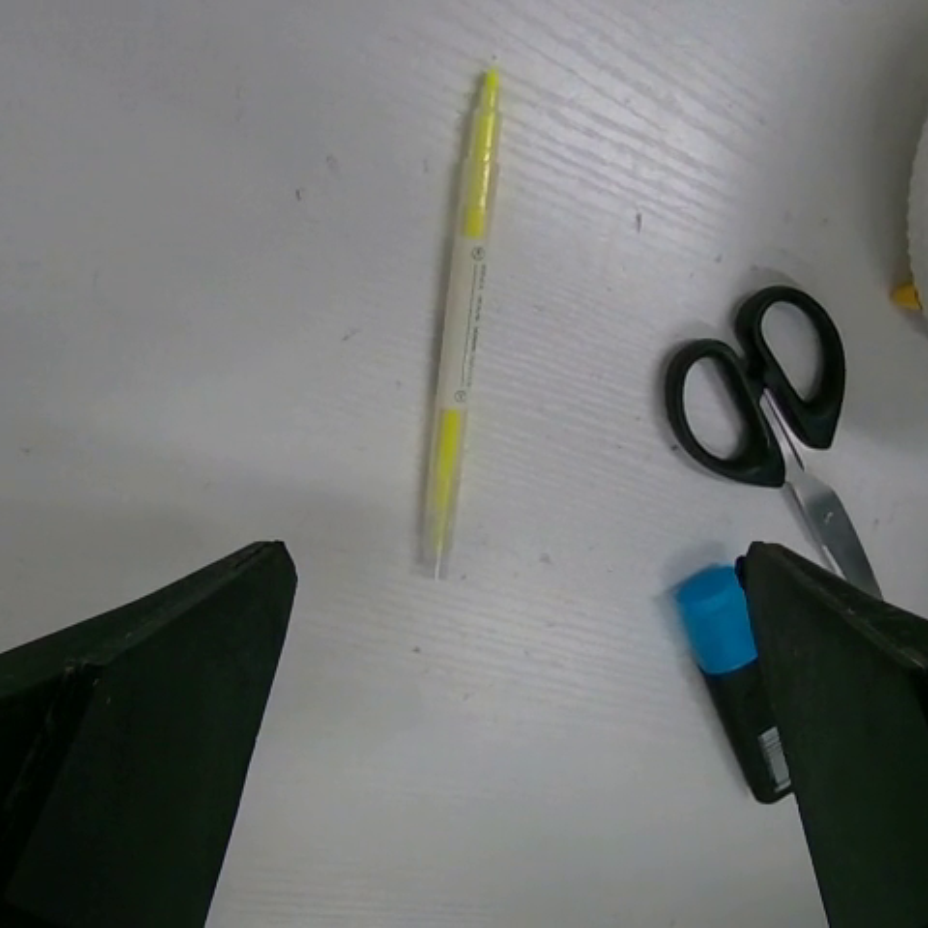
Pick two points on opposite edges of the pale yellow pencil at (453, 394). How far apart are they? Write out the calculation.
Physical size: about 14.7 cm
Opposite edges: (434, 573), (488, 69)
Size in the image = sqrt((488 - 434)^2 + (573 - 69)^2) = 507 px
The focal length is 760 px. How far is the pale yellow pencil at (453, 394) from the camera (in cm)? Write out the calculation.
Depth = focal length * physical size / size in the image = 760 * 14.7 / 507 = 22.0 cm
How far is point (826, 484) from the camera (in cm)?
27.2
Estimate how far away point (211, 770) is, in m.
0.11
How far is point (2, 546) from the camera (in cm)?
20.1
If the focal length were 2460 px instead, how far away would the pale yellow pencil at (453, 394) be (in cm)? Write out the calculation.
Depth = focal length * physical size / size in the image = 2460 * 14.7 / 507 = 71.3 cm
